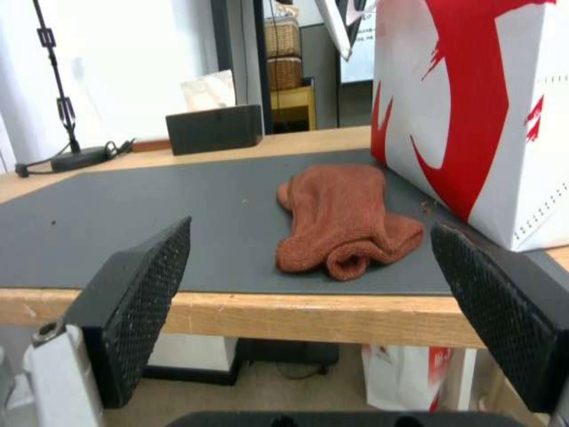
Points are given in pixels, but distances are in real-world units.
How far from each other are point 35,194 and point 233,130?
42.3 centimetres

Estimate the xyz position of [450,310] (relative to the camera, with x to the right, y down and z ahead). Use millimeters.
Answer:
(110, 47, 190)

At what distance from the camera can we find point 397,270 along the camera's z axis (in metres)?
0.227

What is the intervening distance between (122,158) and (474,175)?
34.15 inches

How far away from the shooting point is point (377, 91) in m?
0.421

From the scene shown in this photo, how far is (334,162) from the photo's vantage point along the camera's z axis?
500mm

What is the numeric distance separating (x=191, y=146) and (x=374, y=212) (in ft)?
2.033

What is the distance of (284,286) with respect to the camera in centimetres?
23.1

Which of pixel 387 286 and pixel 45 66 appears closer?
pixel 387 286

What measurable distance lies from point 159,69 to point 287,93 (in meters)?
1.570

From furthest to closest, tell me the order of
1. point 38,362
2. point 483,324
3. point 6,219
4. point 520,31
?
point 6,219, point 520,31, point 483,324, point 38,362

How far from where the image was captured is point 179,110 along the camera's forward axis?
2.963ft

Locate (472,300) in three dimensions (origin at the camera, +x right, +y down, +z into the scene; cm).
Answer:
(6.3, 2.2, 9.6)

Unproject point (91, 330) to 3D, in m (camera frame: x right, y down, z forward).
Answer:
(-0.046, 0.021, 0.069)

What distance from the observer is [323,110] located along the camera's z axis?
109.05 inches

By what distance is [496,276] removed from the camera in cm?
8.4

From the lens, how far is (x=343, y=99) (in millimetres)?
2628

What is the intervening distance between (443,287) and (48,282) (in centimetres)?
34.9

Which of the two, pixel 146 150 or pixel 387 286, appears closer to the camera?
pixel 387 286

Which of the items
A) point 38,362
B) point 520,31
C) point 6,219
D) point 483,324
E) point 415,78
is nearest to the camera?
point 38,362

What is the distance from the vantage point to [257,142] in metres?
0.753

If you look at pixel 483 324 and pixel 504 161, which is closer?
pixel 483 324

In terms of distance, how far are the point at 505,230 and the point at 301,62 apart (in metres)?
2.563
